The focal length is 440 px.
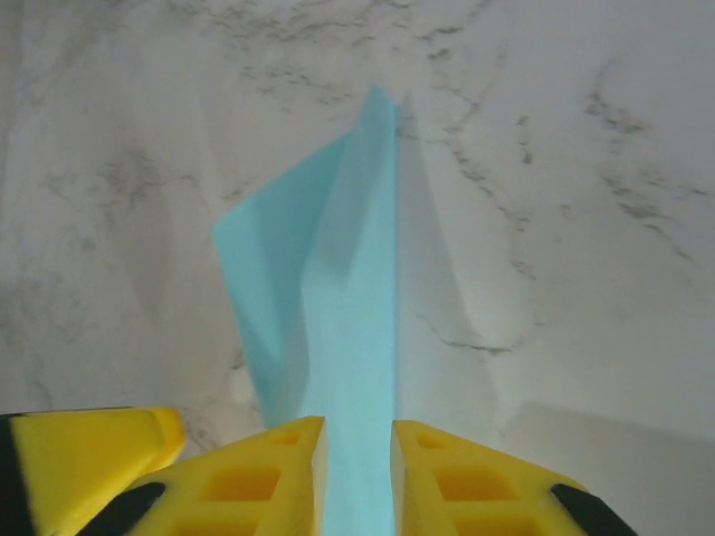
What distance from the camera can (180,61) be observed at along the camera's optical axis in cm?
23.6

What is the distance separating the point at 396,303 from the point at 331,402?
0.040m

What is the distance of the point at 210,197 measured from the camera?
0.206 m

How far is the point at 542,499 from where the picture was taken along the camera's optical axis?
6.0 centimetres

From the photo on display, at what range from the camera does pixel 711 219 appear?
8.6cm

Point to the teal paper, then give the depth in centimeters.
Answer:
(336, 290), 14.6 centimeters

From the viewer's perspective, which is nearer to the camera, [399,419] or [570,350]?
[570,350]

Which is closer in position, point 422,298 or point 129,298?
point 422,298

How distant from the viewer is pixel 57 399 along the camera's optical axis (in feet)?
1.041

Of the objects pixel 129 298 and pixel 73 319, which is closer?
pixel 129 298

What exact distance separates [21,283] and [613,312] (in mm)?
482

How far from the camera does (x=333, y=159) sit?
0.507ft

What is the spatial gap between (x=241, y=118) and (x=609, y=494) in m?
0.186

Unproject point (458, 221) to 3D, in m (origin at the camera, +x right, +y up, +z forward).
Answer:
(0.028, 0.014, 0.122)

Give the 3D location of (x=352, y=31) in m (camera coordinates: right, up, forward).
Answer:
(-0.002, 0.085, 0.154)

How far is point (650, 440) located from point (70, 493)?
14.9 cm

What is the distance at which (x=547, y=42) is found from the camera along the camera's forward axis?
110 millimetres

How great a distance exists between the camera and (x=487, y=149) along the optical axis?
0.118 m
